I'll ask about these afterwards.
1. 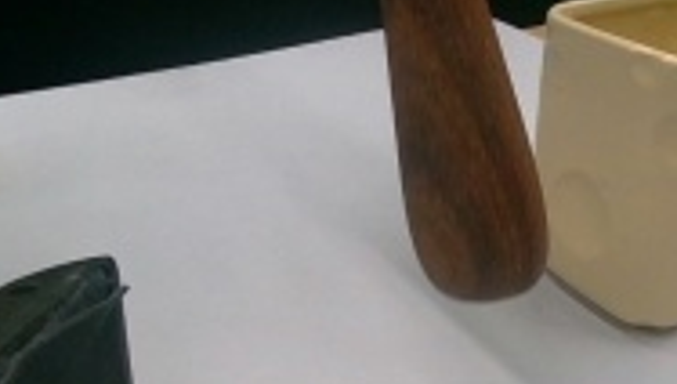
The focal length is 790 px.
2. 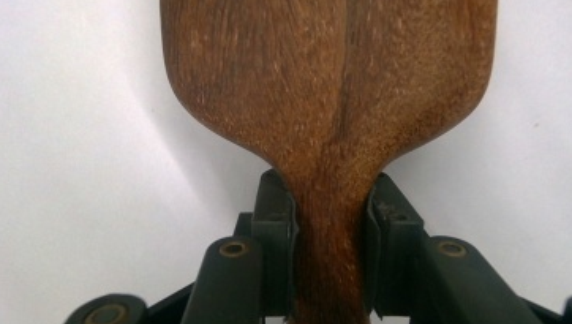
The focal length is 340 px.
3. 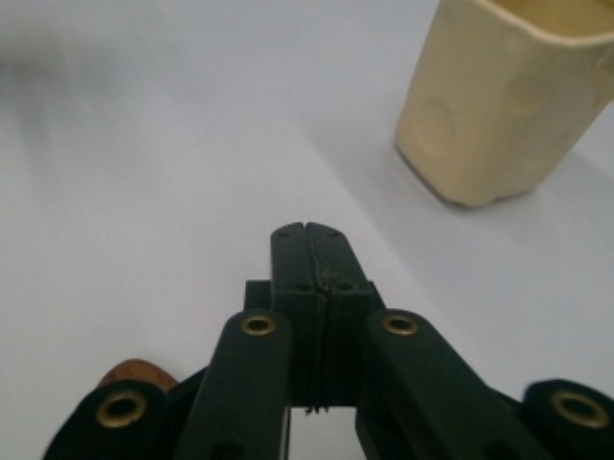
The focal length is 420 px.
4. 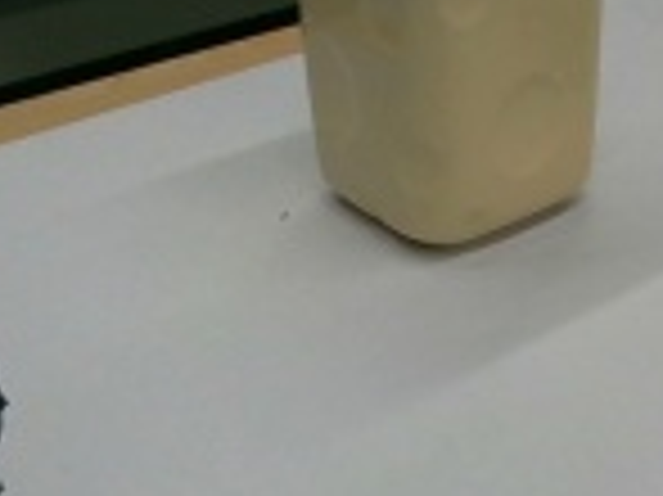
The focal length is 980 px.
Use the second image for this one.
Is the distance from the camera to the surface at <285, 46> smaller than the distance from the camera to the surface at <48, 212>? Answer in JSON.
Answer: {"estimate": true}
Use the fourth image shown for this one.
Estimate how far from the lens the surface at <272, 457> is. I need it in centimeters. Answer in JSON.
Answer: {"estimate_cm": 25.6}
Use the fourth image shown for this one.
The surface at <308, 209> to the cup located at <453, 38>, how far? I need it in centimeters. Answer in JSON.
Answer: {"estimate_cm": 10.6}
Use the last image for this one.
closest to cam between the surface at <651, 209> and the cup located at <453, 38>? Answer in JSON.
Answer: {"estimate": "cup located at <453, 38>"}
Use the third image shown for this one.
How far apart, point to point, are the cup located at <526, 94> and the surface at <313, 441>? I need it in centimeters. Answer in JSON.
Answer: {"estimate_cm": 18.3}
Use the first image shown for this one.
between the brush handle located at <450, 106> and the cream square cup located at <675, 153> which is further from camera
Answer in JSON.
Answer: {"estimate": "cream square cup"}
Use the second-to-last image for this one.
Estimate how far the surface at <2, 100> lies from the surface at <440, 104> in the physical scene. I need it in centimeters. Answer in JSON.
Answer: {"estimate_cm": 29.9}
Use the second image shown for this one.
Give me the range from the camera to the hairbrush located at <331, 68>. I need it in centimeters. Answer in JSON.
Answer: {"estimate_cm": 7.8}
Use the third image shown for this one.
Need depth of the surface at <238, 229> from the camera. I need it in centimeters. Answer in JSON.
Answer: {"estimate_cm": 23.8}
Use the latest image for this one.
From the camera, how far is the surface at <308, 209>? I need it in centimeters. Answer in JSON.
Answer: {"estimate_cm": 37.4}
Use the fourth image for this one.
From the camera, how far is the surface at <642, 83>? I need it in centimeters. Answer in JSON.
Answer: {"estimate_cm": 45.2}
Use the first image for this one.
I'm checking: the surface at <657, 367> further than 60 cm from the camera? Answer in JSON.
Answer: {"estimate": false}
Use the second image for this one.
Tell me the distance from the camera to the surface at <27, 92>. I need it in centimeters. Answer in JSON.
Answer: {"estimate_cm": 11.8}
